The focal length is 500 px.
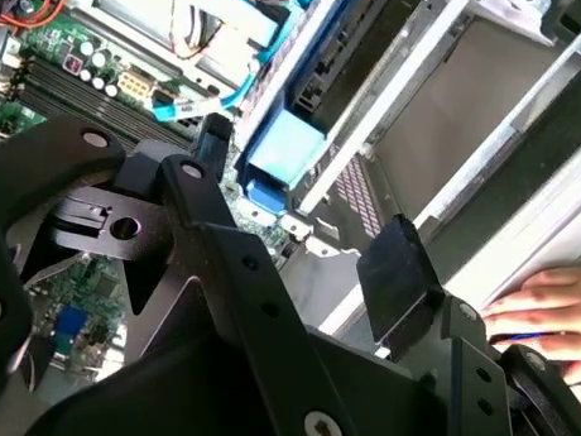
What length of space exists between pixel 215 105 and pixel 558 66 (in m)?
0.173

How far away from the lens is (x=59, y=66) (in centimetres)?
31.6

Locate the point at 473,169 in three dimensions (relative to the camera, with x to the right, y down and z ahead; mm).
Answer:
(70, -18, 195)

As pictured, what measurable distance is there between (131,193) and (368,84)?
120 mm

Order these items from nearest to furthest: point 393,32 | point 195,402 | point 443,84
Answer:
1. point 195,402
2. point 393,32
3. point 443,84

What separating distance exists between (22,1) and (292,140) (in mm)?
216

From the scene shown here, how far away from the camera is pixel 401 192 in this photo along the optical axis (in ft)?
0.924

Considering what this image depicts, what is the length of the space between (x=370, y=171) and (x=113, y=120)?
17.6cm

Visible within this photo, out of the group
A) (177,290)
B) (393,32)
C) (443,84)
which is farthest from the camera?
(443,84)

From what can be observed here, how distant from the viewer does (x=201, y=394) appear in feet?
0.227

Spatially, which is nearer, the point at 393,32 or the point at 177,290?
the point at 177,290

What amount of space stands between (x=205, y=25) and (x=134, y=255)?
0.772 ft

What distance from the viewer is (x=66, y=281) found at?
0.403 m

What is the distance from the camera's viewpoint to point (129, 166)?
0.108 m

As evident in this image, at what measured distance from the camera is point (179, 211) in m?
0.097

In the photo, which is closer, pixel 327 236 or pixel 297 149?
pixel 297 149

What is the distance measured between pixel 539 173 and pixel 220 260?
5.87 inches

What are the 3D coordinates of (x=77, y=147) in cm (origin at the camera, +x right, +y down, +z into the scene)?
(-4.2, -1.4, 9.6)

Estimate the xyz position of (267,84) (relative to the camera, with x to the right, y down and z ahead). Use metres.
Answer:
(-0.010, -0.056, 0.209)

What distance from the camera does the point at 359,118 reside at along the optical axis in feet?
0.665

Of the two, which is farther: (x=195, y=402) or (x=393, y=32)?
(x=393, y=32)

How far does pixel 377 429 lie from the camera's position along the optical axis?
0.078m

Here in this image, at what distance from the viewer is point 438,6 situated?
0.181 m
